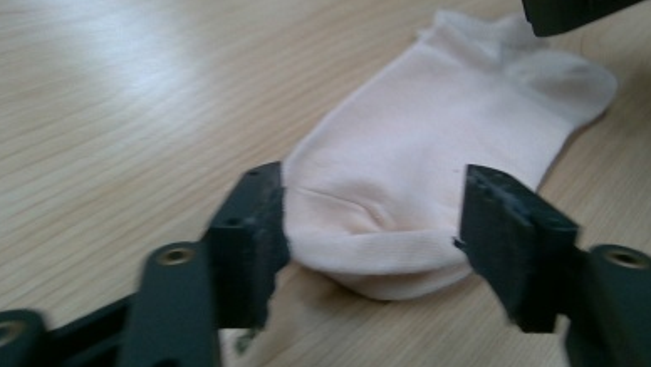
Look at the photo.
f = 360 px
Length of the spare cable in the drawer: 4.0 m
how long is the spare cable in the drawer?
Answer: 4.0 m
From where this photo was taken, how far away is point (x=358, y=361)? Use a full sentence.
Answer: The camera sees point (x=358, y=361) at a depth of 0.107 m.
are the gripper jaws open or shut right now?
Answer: The jaws are open.
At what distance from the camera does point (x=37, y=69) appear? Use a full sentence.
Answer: Along the camera's viewing axis, point (x=37, y=69) is 0.173 m out.
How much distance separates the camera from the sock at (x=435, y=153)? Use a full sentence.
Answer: The sock at (x=435, y=153) has a depth from the camera of 0.145 m.
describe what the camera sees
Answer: A pale pink sock lies on a light wood-grain surface between the black fingers of a gripper.
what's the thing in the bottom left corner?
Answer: a black gripper finger
